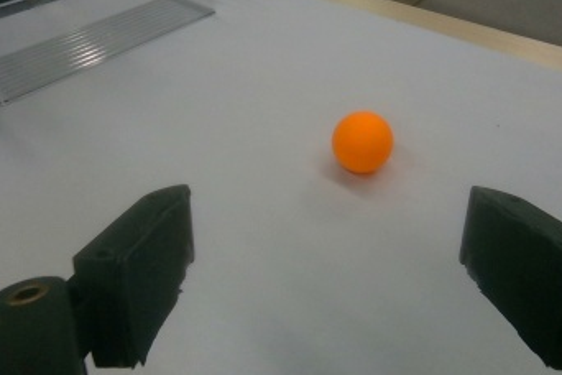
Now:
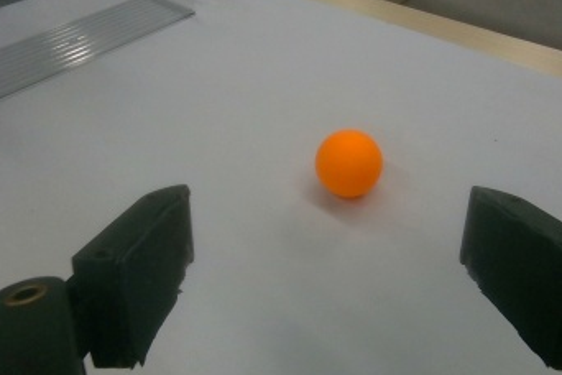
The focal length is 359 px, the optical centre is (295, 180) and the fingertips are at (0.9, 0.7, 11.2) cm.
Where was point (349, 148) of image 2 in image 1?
[363, 128]
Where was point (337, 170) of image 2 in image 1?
[352, 148]
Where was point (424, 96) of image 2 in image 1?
[432, 86]
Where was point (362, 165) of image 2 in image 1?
[374, 144]
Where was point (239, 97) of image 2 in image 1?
[257, 88]
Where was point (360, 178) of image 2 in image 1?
[373, 156]
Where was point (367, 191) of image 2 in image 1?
[378, 168]
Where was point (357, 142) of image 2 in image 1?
[370, 123]
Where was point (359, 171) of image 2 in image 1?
[371, 150]
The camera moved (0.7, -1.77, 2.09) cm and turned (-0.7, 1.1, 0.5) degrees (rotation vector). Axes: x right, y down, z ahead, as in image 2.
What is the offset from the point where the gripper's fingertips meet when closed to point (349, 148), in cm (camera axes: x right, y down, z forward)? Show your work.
Match in image 1: (363, 128)
Lens distortion: small
Without the rotation = (363, 128) rotated by (0.7, -1.1, -0.5) degrees = (356, 123)
Disparity in y = 123 - 148 = -25 px
Pixels from centre = 123 - 180 = -57 px
Depth = (focal length × move down - pixels from centre × move ahead) / disparity = (359 × (-1.77) - (-57) × 2.09) / (-25) = (-635.43 - (-119.13)) / (-25) = -516.3 / (-25) = 20.7 cm
Right of the camera = (x - centre x) × depth / focal length = (349 - 295) × 20.7 / 359 = 3.1 cm
Down from the camera = (y - centre y) × depth / focal length = (148 - 180) × 20.7 / 359 = -1.8 cm
Offset = (right, down, depth) - fingertips = (3.1, -1.8, 20.7) - (0.9, 0.7, 11.2) = (2.2, -2.5, 9.5) cm
Would the fingertips close on that exact spot? no
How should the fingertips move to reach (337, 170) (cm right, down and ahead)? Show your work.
Match in image 1: (352, 148)
Lens distortion: small
Without the rotation = (352, 148) rotated by (0.7, -1.1, -0.5) degrees = (345, 143)
Disparity in y = 143 - 170 = -27 px
Pixels from centre = 143 - 180 = -37 px
Depth = (focal length × move down - pixels from centre × move ahead) / disparity = (359 × (-1.77) - (-37) × 2.09) / (-27) = (-635.43 - (-77.33)) / (-27) = -558.1 / (-27) = 20.7 cm
Right of the camera = (x - centre x) × depth / focal length = (337 - 295) × 20.7 / 359 = 2.4 cm
Down from the camera = (y - centre y) × depth / focal length = (170 - 180) × 20.7 / 359 = -0.6 cm
Offset = (right, down, depth) - fingertips = (2.4, -0.6, 20.7) - (0.9, 0.7, 11.2) = (1.5, -1.3, 9.5) cm
Would the fingertips close on that exact spot? no
